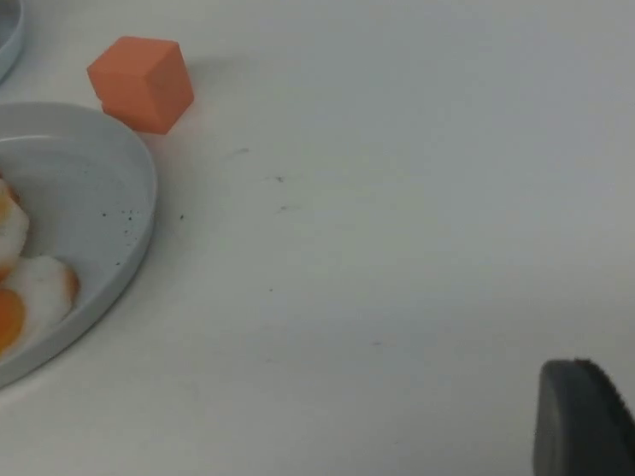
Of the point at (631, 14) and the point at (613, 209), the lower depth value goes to the point at (613, 209).
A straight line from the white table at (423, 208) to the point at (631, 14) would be 191 millimetres long.
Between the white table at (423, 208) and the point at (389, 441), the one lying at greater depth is the white table at (423, 208).
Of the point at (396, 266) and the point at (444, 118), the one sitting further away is the point at (444, 118).
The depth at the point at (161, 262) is 342 millimetres.
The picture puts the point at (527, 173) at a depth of 349 millimetres.
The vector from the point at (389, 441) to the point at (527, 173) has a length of 149 millimetres.
